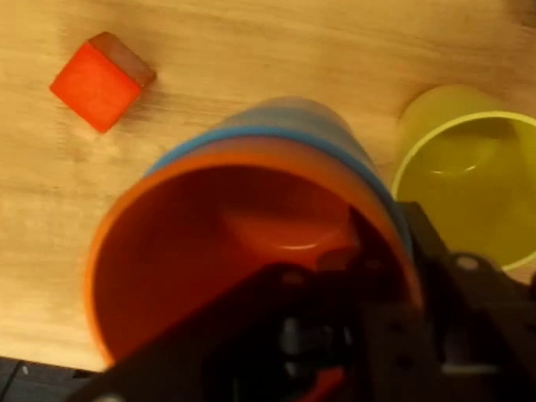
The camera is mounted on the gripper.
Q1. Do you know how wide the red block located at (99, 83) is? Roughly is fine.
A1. 4 cm.

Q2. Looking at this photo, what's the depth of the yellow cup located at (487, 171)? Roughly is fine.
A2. 31 cm.

